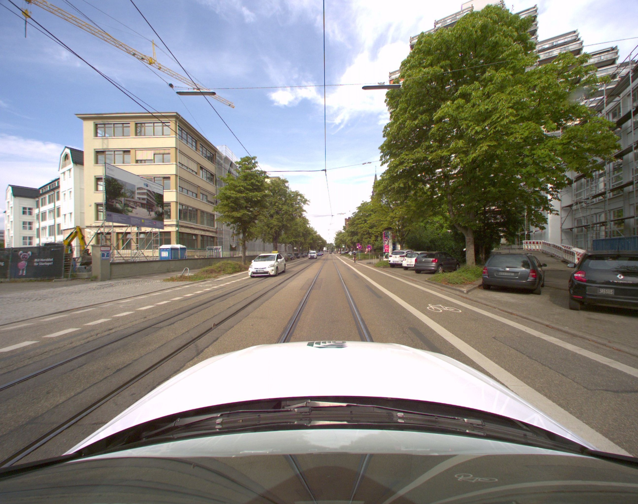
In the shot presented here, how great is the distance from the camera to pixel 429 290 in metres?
9.37

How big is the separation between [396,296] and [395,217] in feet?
67.2

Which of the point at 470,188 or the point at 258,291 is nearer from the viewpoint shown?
the point at 258,291

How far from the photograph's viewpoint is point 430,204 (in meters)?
16.7

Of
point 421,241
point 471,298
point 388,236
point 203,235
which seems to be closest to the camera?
point 471,298

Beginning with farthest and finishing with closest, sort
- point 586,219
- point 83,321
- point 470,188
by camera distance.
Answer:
point 586,219, point 470,188, point 83,321

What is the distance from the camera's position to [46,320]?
5943 mm

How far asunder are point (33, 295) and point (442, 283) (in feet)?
54.3

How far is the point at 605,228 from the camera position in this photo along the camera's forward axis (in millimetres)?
17150

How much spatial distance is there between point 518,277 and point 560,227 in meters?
21.2

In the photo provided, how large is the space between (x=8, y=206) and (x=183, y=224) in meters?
75.5

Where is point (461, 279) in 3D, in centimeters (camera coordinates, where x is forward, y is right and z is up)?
(1054, 611, -126)

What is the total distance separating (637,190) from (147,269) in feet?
104

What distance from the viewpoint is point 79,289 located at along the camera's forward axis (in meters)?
10.7

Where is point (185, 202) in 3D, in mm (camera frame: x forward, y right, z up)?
(36258, -20925, 7193)

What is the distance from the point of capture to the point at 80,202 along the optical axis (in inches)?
1653

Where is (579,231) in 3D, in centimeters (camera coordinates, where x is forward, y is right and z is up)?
(2161, 2316, 171)

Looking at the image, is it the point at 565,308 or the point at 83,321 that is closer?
the point at 83,321

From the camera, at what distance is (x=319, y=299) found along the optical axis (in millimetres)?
7548

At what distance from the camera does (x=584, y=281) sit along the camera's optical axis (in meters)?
5.90

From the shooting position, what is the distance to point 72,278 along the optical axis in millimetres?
13483

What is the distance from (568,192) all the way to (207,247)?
45.9m

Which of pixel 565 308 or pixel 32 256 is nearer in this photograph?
pixel 565 308
